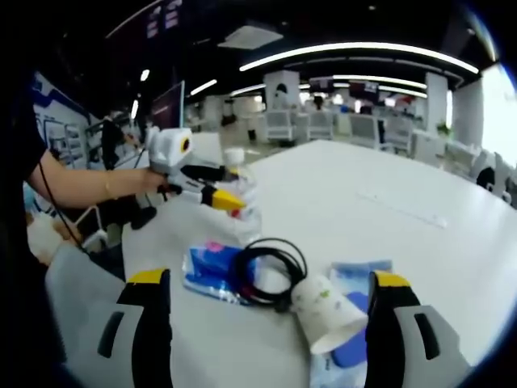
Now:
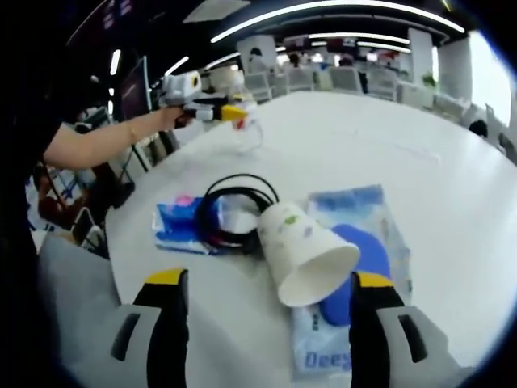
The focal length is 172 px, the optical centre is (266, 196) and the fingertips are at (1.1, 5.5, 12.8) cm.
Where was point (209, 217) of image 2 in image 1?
[246, 274]
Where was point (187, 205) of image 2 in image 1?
[216, 252]
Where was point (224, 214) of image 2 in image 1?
[258, 272]
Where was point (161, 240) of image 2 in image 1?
[191, 282]
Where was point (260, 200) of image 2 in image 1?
[290, 264]
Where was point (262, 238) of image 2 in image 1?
[297, 303]
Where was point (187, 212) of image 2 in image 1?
[218, 260]
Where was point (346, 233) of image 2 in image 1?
[359, 299]
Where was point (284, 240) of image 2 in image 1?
[320, 310]
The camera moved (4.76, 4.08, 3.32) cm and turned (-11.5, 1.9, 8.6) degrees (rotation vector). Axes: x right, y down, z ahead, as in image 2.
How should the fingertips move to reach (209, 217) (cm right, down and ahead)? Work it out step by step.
Same point in image 1: (246, 274)
Lens distortion: small
Without the rotation = (246, 274) rotated by (11.5, -1.9, -8.6) degrees = (250, 238)
Parallax in x = 250 - 209 = 41 px
Pixels from centre = 250 - 266 = -16 px
Depth = (focal length · move right - pixels from centre · move ahead) / parallax = (172 · 4.76 - (-16) · 3.32) / 41 = (818.72 - (-53.12)) / 41 = 871.84 / 41 = 21.3 cm
Right of the camera ≈ -7.4 cm
Down from the camera ≈ 2.6 cm
Offset = (right, down, depth) - fingertips = (-7.4, 2.6, 21.3) - (1.1, 5.5, 12.8) = (-8.5, -2.9, 8.5) cm
Is that point where the fingertips would close? no
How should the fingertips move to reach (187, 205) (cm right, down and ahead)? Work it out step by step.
Same point in image 1: (216, 252)
Lens distortion: too large to triangulate
Estimated depth ≈ 26.9 cm
Right of the camera ≈ -13.5 cm
Down from the camera ≈ 1.5 cm
Offset = (right, down, depth) - fingertips = (-13.5, 1.5, 26.9) - (1.1, 5.5, 12.8) = (-14.6, -4.0, 14.1) cm
Is that point where the fingertips would close? no
